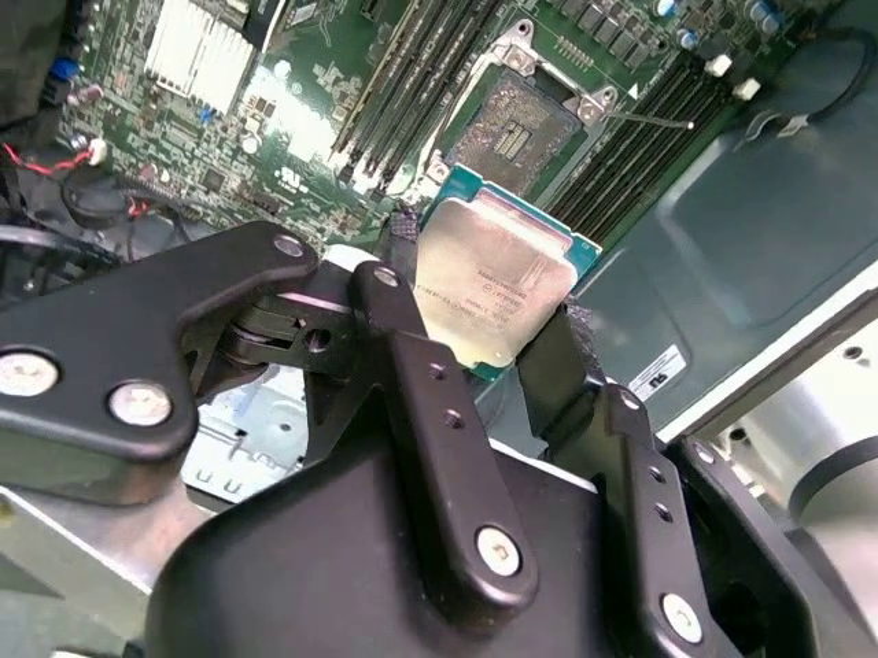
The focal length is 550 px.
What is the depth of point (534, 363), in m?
0.15
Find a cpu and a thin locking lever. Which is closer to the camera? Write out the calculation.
Cpu: pixel (497, 274), depth ~ 14.2 cm
Thin locking lever: pixel (652, 122), depth ~ 28.6 cm
Compare the depths: 14.2 < 28.6
Closer: cpu
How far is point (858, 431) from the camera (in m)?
0.32
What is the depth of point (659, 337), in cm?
26.0
